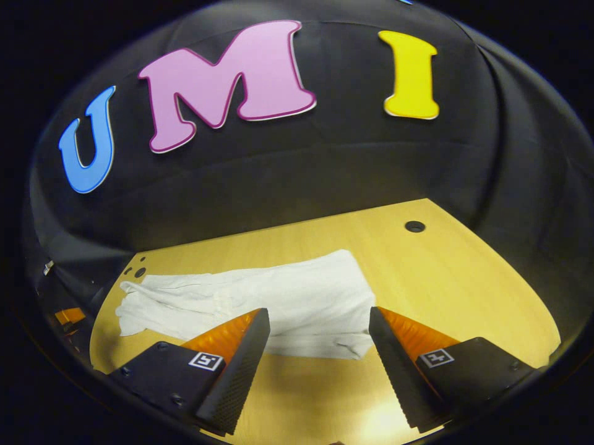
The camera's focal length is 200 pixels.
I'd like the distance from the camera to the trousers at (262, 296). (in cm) about 34.3 cm
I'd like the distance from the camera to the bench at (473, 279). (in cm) about 25.2 cm
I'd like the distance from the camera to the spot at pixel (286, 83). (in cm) about 29.3 cm
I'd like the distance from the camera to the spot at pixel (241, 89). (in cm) about 29.2 cm
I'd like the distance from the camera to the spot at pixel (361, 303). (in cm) about 27.4 cm
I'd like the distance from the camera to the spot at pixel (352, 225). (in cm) about 52.2 cm
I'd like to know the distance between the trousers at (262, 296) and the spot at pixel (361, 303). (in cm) about 17.9 cm
